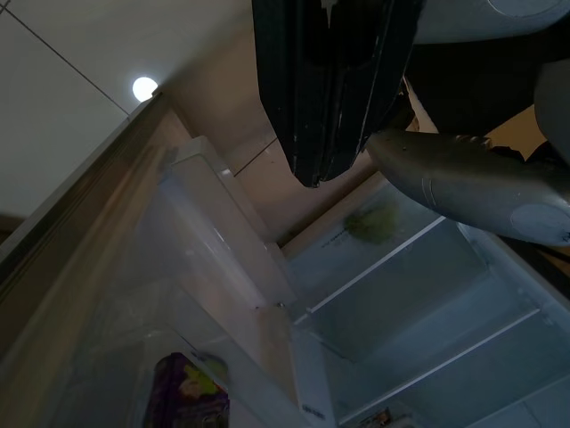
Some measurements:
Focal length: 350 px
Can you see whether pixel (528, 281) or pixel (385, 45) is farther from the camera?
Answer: Pixel (528, 281).
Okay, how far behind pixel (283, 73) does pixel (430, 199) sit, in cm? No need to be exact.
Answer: 33 centimetres.
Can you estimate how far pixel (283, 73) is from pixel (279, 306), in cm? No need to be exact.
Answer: 53 centimetres.
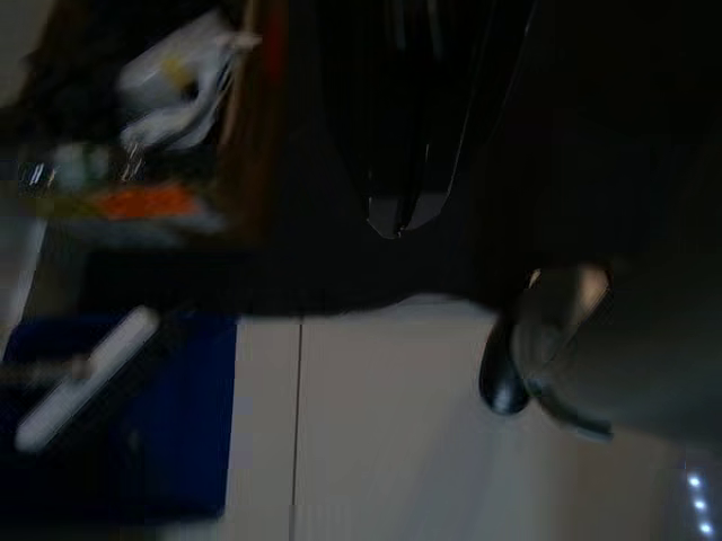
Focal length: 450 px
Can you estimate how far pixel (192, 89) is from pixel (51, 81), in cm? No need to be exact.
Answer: 11 centimetres.
